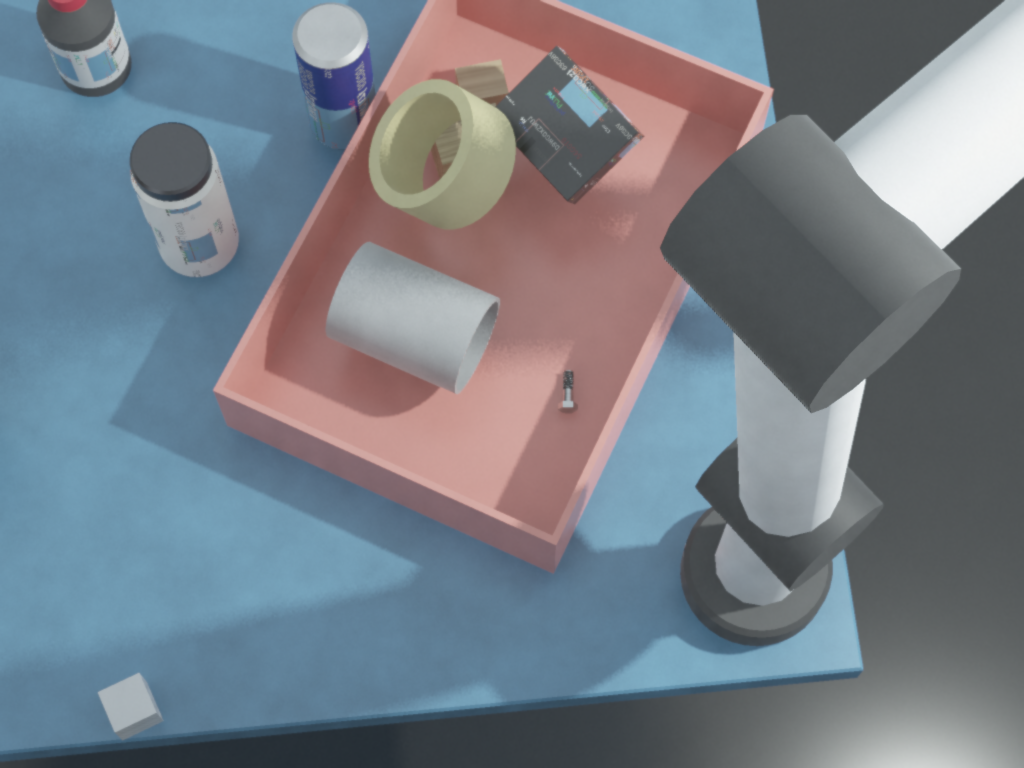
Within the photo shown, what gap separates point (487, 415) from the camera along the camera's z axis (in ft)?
4.796

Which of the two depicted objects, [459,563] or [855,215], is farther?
[459,563]

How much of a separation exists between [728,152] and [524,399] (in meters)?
0.253

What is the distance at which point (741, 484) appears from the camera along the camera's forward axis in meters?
1.165

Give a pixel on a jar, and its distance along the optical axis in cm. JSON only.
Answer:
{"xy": [184, 198], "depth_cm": 137.8}

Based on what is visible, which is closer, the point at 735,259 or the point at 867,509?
the point at 735,259

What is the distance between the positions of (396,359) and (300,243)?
11.1 cm

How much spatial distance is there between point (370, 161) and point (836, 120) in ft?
3.229

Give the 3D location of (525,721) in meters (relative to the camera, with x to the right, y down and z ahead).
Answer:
(0.014, 0.345, 2.064)

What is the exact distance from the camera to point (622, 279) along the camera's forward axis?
4.917 ft

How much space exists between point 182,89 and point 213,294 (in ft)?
0.570

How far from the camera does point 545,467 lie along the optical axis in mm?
1448

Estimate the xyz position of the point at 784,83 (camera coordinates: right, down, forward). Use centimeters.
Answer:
(31.3, -34.5, 231.7)

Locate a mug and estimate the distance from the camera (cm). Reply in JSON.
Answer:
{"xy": [412, 317], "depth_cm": 138.4}

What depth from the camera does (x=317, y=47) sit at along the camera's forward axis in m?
1.416

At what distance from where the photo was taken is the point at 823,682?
2.079 meters

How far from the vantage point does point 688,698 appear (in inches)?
81.61

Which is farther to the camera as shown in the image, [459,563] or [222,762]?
[222,762]

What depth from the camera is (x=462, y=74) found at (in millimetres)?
1533
